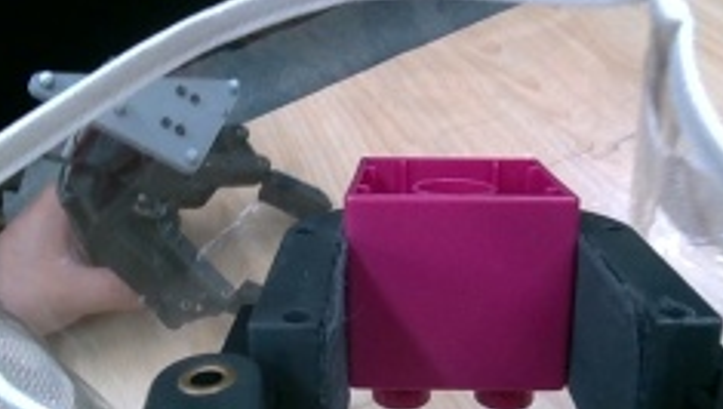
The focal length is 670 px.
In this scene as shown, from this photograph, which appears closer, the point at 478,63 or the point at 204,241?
the point at 204,241

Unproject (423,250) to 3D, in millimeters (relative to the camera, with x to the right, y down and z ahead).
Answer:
(9, 6, 91)

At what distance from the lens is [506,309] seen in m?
0.092

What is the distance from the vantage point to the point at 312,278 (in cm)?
8.1

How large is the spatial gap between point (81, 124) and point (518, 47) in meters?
0.362

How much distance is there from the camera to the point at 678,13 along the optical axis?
0.144 metres

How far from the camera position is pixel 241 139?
0.385 meters

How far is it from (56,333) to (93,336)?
0.062ft

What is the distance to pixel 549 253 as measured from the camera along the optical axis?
0.090 metres

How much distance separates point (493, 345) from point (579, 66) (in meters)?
0.400

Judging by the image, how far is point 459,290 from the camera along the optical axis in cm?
9.2

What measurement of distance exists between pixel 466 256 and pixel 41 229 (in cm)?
30.6

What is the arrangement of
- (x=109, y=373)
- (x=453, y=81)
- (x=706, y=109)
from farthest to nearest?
(x=453, y=81), (x=109, y=373), (x=706, y=109)

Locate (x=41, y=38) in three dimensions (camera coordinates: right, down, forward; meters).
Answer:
(-0.577, -0.301, 1.242)

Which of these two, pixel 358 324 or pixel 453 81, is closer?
pixel 358 324

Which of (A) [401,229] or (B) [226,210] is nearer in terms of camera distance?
(A) [401,229]

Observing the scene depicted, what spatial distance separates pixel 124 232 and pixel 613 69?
325 mm

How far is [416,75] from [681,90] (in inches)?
13.62

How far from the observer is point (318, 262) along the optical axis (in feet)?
0.278

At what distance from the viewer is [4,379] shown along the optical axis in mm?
126

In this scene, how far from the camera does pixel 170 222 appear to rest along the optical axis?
33.2cm

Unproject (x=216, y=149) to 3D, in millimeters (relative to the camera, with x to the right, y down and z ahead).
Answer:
(-77, -30, 364)

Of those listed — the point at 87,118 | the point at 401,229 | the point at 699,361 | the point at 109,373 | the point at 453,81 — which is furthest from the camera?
the point at 453,81
